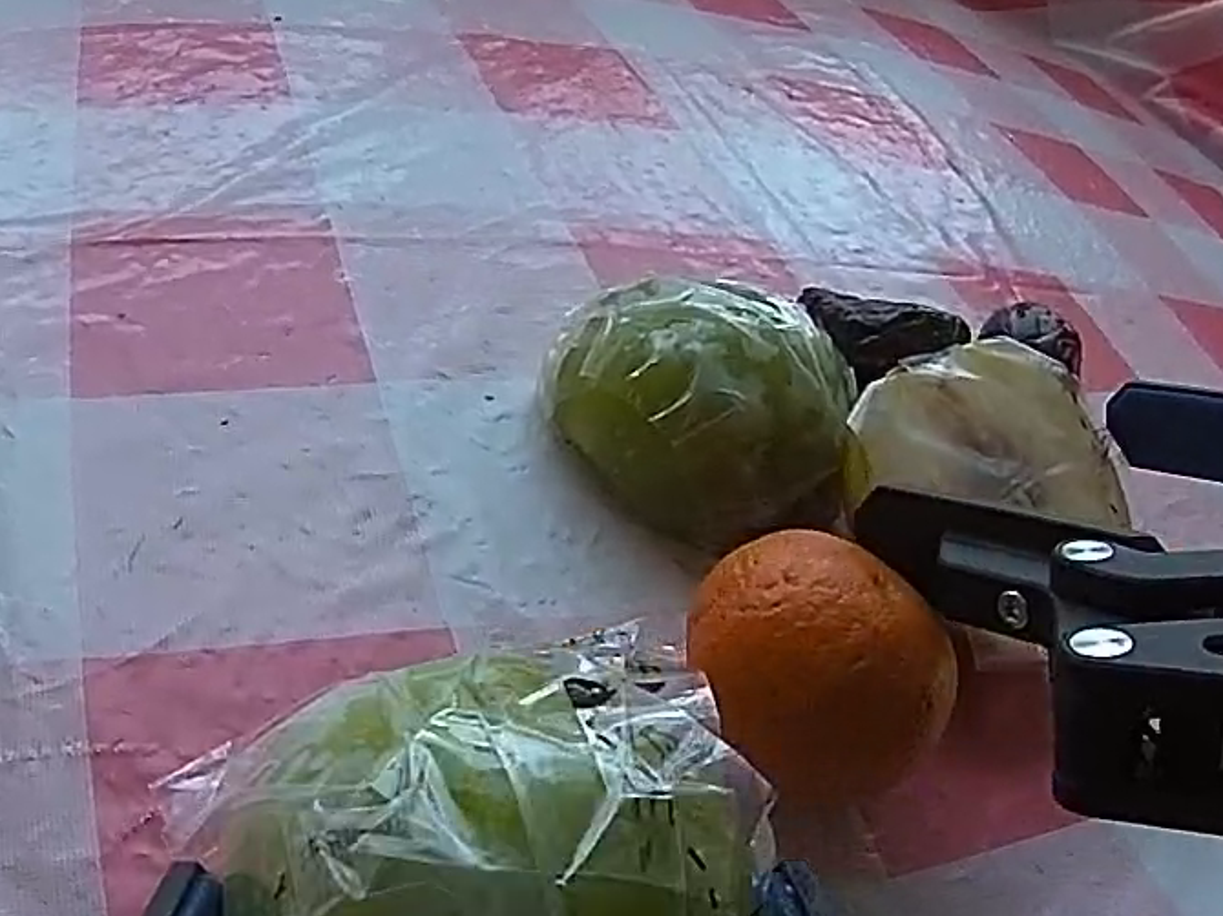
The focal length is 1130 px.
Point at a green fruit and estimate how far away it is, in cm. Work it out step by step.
Pixel: (707, 398)
Opposite edges: (608, 291), (800, 505)
Span in the image = sqrt((800 - 608)**2 + (505 - 291)**2) = 288 px
Actual span ~ 5.1 cm
Depth = focal length * actual span / span in the image = 1130 * 5.1 / 288 = 20.0 cm
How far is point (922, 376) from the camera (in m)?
0.191
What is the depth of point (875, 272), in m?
0.282
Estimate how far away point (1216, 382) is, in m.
0.307
